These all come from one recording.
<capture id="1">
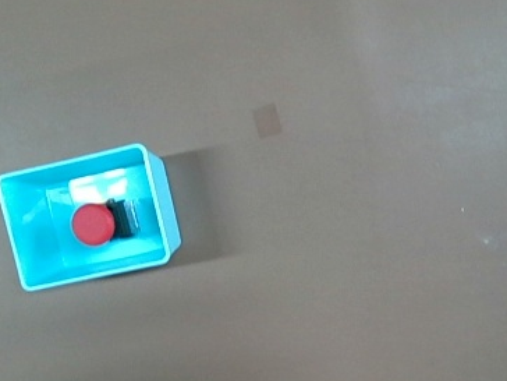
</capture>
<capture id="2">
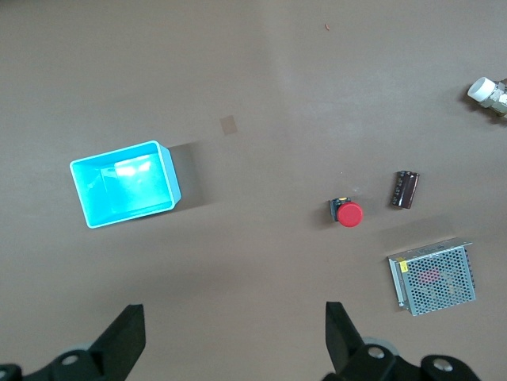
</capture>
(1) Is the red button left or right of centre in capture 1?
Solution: Left
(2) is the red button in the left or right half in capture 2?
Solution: Right
